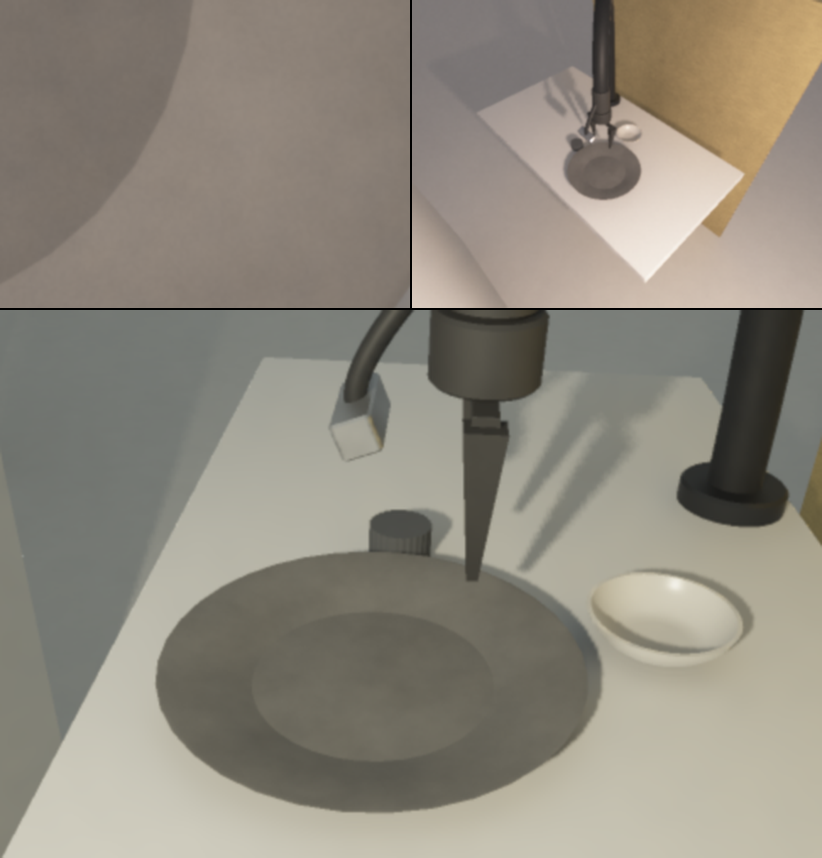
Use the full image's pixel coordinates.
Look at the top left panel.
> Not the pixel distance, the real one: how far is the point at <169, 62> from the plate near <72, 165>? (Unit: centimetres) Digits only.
2.7
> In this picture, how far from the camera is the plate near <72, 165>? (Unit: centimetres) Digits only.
13.8
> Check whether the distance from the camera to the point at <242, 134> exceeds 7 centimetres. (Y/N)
Y
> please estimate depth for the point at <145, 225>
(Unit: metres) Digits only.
0.141
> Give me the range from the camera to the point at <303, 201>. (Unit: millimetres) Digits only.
136
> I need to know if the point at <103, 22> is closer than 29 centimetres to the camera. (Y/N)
Y
